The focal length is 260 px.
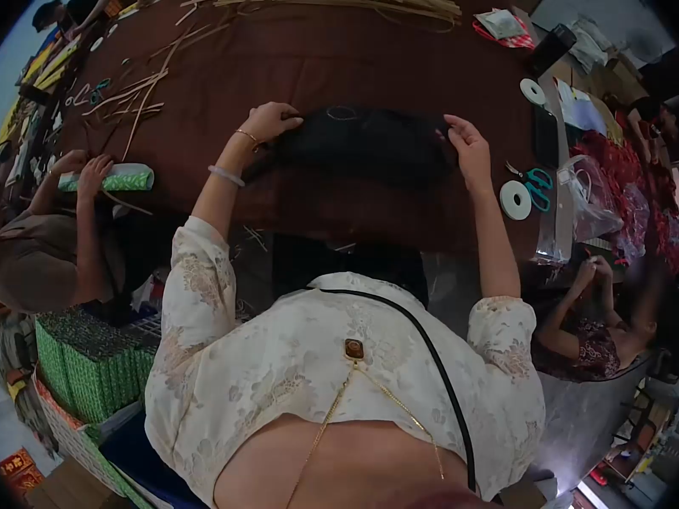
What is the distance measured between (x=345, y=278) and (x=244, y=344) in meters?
0.216

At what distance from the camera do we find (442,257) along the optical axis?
1.222 metres

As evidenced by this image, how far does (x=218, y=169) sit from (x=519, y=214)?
0.573 meters

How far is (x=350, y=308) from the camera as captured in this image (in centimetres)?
28.6

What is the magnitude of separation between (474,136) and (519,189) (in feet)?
0.680

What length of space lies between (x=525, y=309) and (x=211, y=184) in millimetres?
516

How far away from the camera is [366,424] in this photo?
159 millimetres

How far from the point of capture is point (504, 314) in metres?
0.315

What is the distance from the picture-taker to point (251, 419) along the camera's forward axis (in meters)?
0.154

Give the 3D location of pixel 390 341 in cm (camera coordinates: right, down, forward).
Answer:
(5.1, 8.7, 24.7)

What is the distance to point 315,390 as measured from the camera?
0.607 ft

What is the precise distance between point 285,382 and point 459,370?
15.6cm

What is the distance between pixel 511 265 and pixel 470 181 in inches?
6.00

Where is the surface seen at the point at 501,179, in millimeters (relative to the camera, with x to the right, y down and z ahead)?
(338, -160, 454)

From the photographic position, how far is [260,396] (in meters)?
0.171

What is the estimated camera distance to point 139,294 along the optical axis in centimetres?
75.1

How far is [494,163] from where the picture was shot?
46.5 centimetres

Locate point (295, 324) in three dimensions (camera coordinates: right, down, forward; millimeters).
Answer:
(-42, 67, 240)
